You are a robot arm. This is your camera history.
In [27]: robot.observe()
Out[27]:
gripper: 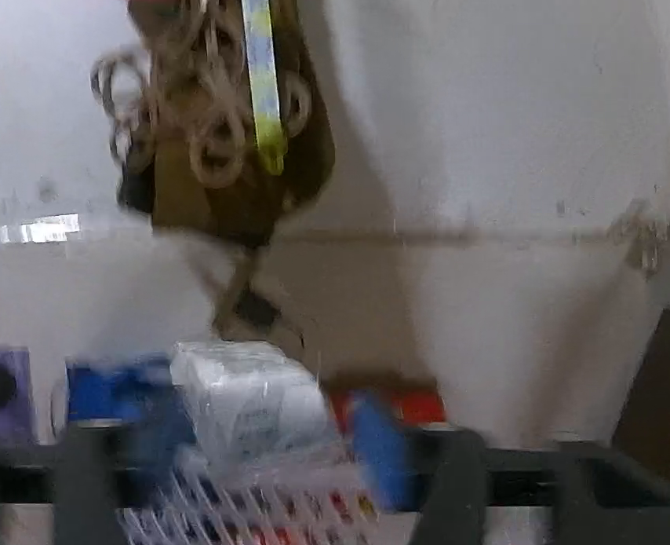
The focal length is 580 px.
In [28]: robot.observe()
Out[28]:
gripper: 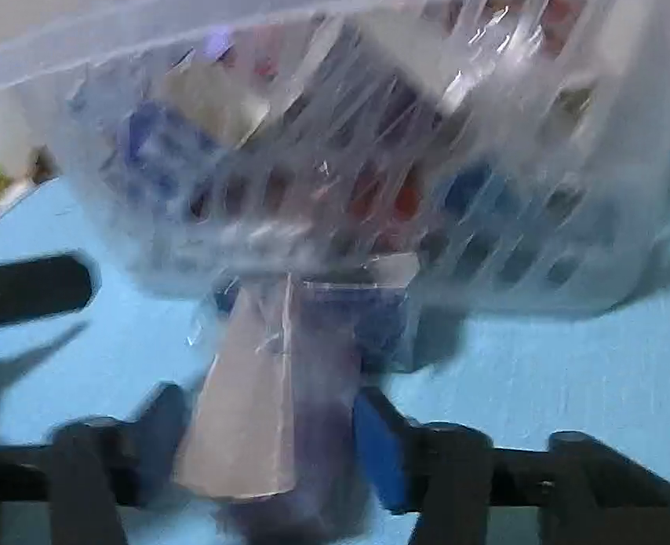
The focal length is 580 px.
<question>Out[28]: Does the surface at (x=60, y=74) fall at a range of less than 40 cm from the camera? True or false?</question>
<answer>true</answer>
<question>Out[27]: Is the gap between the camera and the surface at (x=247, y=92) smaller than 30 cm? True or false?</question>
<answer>false</answer>
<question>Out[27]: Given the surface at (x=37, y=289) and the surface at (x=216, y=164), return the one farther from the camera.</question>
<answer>the surface at (x=37, y=289)</answer>
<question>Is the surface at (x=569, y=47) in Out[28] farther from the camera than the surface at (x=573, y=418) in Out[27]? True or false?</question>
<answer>false</answer>
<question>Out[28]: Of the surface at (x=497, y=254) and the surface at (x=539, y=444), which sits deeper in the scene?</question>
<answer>the surface at (x=497, y=254)</answer>
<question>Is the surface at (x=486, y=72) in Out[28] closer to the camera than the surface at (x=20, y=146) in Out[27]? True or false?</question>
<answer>true</answer>
